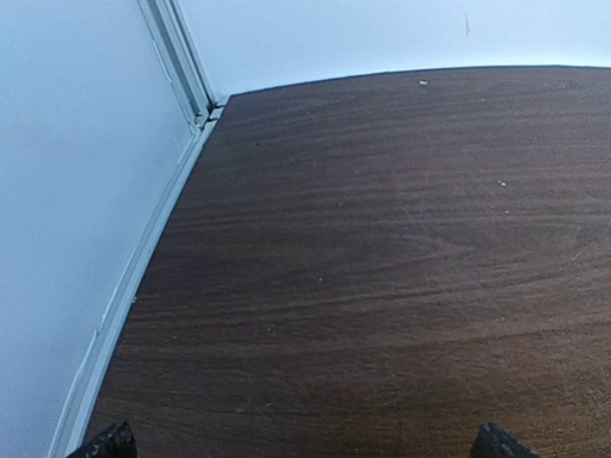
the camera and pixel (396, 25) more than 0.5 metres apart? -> no
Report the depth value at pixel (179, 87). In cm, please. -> 41.3
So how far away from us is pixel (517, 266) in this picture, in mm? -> 193
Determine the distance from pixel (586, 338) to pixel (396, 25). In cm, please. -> 34.4
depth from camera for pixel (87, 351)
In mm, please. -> 252
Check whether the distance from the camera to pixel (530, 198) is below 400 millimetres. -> yes
